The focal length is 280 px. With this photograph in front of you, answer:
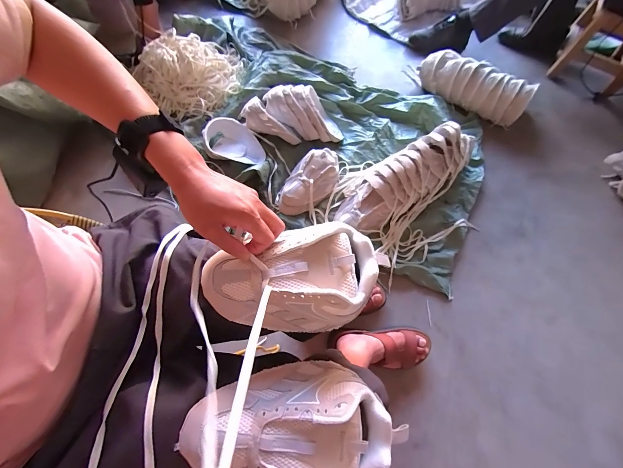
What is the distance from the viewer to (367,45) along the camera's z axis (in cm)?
127.7

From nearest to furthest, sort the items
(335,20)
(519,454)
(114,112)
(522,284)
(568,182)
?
(114,112), (519,454), (522,284), (568,182), (335,20)

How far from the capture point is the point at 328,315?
343 millimetres

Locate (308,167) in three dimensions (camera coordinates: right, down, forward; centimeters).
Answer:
(-1.0, -21.4, 91.3)

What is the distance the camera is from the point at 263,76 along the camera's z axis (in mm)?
1025

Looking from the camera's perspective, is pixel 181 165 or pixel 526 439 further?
pixel 526 439

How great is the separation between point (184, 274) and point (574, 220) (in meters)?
1.28

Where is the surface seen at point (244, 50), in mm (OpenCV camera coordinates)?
(-272, -749, 1152)

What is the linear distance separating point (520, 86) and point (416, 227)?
2.155 feet

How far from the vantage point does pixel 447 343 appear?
823mm

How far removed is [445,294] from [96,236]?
886 mm

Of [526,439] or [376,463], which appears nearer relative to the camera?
[376,463]

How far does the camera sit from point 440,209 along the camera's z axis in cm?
94.6

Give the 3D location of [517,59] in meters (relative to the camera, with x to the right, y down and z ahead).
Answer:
(0.899, -0.761, 1.234)

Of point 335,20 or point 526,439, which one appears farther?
point 335,20

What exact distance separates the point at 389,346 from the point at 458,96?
987 millimetres

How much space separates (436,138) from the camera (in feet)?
2.87

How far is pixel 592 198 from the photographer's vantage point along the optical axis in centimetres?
104.0

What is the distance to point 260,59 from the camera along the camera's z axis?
1083mm

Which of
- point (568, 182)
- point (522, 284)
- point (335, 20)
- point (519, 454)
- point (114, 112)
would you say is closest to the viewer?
point (114, 112)

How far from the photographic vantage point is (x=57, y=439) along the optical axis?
0.32m

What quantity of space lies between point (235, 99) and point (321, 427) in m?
1.04

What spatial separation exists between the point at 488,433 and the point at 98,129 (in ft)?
4.88
